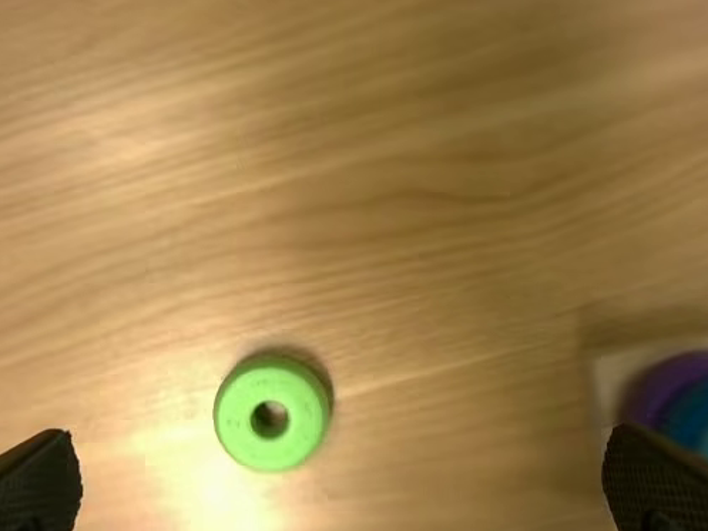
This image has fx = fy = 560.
the surface at [108, 104] z-depth (m): 0.259
depth of the surface at [599, 444] (m): 0.266
the surface at [148, 207] depth value (m): 0.262
the surface at [372, 211] depth (m): 0.268
real distance the surface at [148, 207] to the surface at [559, 489] (m): 0.243
the surface at [14, 315] depth (from camera) (m): 0.261
dist the surface at [599, 444] to the surface at [14, 315] (m): 0.285
the surface at [559, 489] depth estimate (m): 0.279
